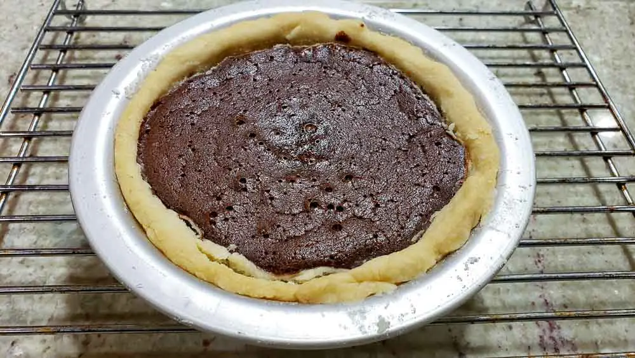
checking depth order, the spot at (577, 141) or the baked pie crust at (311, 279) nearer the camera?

baked pie crust at (311, 279)

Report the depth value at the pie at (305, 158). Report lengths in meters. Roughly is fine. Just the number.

0.37

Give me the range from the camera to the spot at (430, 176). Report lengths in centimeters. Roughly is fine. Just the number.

37

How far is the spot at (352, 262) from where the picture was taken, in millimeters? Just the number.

335

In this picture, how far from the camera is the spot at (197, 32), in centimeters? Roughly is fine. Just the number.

43

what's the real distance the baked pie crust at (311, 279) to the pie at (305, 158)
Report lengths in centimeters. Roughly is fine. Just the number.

7

